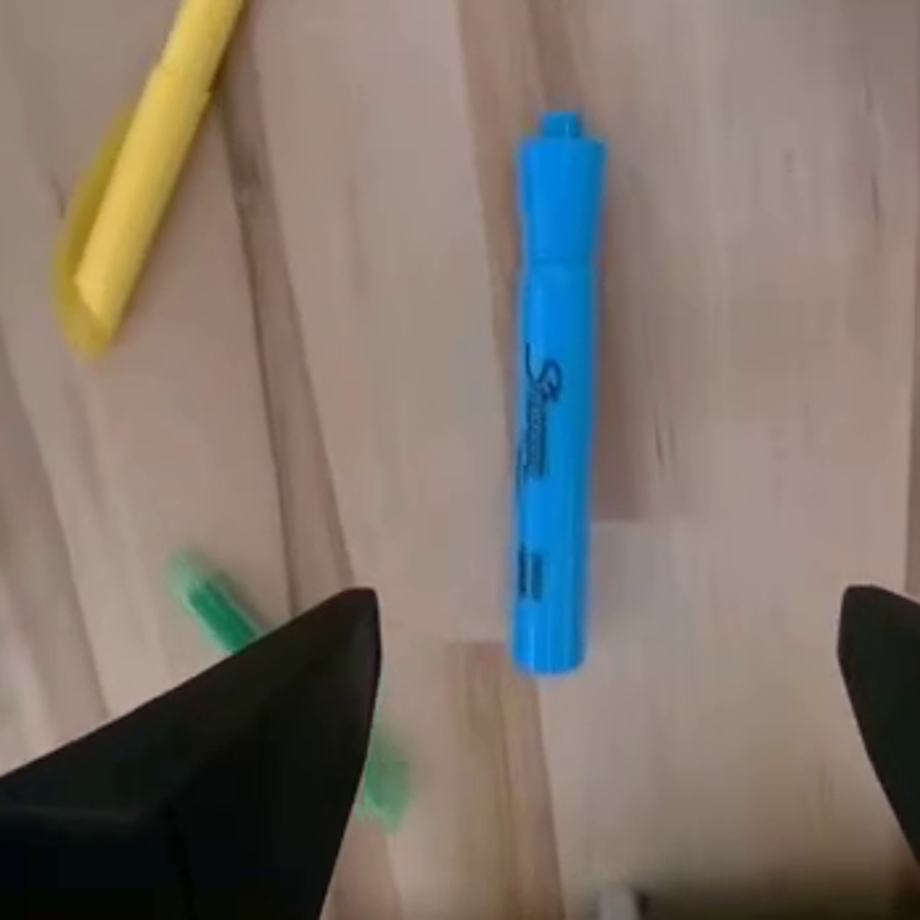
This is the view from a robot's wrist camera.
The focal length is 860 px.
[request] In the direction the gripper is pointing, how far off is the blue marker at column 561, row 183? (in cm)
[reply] 8.5cm.
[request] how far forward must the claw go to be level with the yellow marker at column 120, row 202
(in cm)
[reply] 9.2cm.
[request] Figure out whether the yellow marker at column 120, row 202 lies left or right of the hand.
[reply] Left.
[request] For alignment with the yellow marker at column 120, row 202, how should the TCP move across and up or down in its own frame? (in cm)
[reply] Left: 9.9cm / up: 5.0cm.
